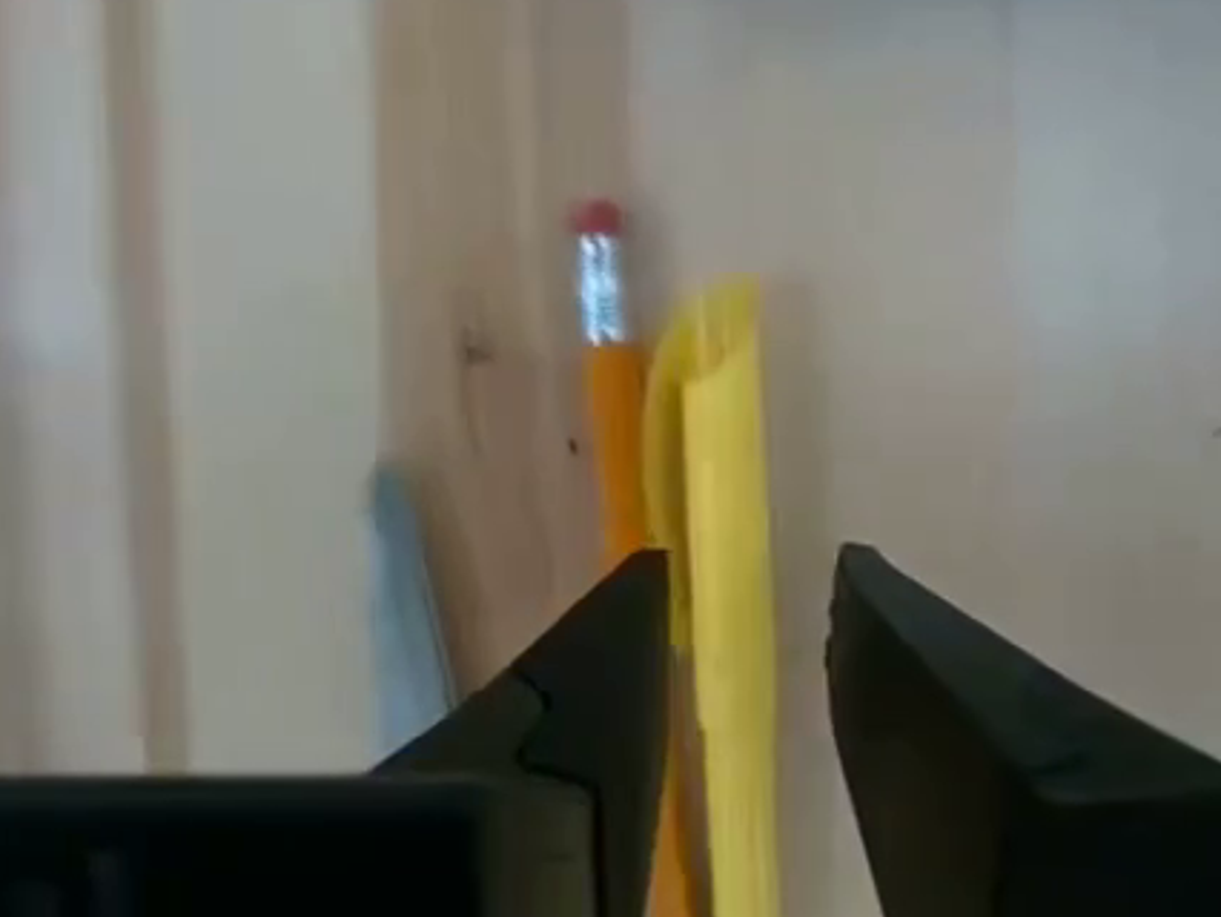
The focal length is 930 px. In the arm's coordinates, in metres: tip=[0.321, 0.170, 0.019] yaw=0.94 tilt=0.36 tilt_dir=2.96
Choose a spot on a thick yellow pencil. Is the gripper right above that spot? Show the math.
Thick yellow pencil: at (723, 571)
Spot straight below the gripper: (751, 567)
Error right in the picture ≈ -0.004 m
Error up in the picture ≈ -0.002 m
Picture right, in the arm's axes = (cos(yaw), sin(yaw)) = (cos(0.94), sin(0.94)) = (0.590, 0.808)
Picture up, in the arm's axes = (-sin(yaw), cos(yaw)) = (-0.808, 0.590)
Move = error right · picture right + error up · picture up = -0.004 · (0.590, 0.808) + (-0.002) · (-0.808, 0.590) = (-0.001, -0.004) m
Goal = tip + move = (0.321, 0.170) + (-0.001, -0.004) = (0.320, 0.166) m
Distance to move = √((-0.001)² + (-0.004)²) = 0.004 m
Lined up (within 0.02 m)? 0.004 < 0.02, so yes
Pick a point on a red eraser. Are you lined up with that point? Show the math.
Red eraser: at (597, 219)
Spot straight below the gripper: (751, 567)
Error right in the picture ≈ -0.022 m
Error up in the picture ≈ 0.047 m
Picture right, in the arm's axes = (cos(yaw), sin(yaw)) = (cos(0.94), sin(0.94)) = (0.590, 0.808)
Picture up, in the arm's axes = (-sin(yaw), cos(yaw)) = (-0.808, 0.590)
Move = error right · picture right + error up · picture up = -0.022 · (0.590, 0.808) + 0.047 · (-0.808, 0.590) = (-0.051, 0.010) m
Goal = tip + move = (0.321, 0.170) + (-0.051, 0.010) = (0.270, 0.180) m
Distance to move = √((-0.051)² + 0.010²) = 0.052 m
Lined up (within 0.02 m)? 0.052 ≥ 0.02, so no
